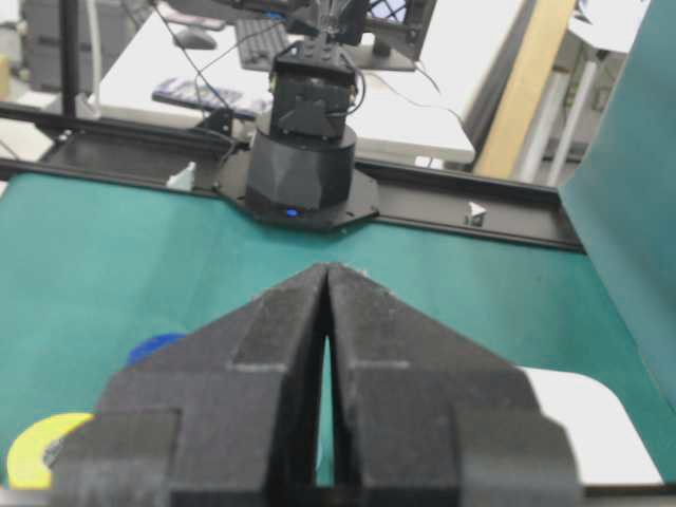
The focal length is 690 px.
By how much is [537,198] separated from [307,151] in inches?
14.87

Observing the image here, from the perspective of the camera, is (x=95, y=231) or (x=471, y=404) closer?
(x=471, y=404)

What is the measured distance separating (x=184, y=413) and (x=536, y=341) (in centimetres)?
62.7

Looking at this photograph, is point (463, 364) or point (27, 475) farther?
point (27, 475)

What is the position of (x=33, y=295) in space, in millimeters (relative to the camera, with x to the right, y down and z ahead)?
(-258, 27, 587)

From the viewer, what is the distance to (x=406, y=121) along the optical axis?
4.202ft

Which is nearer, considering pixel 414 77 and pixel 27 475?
pixel 27 475

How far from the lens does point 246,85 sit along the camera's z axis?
1172 mm

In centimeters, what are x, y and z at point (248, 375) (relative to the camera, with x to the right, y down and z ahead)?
(-1.1, 1.5, 8.9)

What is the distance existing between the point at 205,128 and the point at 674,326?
617mm

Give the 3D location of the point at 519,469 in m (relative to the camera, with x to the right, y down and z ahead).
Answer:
(0.021, 0.023, 0.077)

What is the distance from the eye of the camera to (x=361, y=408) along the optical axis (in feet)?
0.276

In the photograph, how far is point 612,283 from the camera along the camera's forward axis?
75.5cm

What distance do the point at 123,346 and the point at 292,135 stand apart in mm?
294

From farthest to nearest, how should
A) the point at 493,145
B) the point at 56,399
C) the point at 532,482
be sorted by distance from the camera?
the point at 493,145, the point at 56,399, the point at 532,482

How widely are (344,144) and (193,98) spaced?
439 mm

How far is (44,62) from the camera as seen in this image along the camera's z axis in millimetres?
2591

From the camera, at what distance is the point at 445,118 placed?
1.335 m

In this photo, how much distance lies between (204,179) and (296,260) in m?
0.169

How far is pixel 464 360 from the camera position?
93 mm

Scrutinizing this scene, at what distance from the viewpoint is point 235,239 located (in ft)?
2.356

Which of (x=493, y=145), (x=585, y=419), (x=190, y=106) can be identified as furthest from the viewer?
(x=493, y=145)

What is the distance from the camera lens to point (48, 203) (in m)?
0.712
